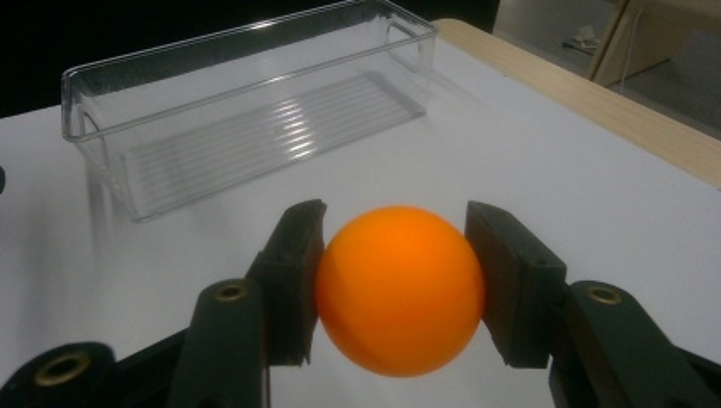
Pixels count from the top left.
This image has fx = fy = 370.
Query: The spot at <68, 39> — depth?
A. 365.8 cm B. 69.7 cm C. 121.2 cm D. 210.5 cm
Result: B. 69.7 cm
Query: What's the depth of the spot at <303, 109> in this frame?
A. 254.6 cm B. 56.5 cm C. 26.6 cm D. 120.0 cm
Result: C. 26.6 cm
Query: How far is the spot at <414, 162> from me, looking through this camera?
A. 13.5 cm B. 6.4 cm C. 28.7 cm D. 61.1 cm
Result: C. 28.7 cm
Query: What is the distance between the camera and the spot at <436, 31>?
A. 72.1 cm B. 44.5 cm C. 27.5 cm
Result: C. 27.5 cm
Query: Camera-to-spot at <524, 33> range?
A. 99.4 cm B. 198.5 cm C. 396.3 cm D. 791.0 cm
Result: B. 198.5 cm
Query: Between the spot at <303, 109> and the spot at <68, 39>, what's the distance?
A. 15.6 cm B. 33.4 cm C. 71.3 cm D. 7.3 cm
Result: C. 71.3 cm
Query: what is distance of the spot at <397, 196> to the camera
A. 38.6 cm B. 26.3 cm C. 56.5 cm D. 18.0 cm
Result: B. 26.3 cm
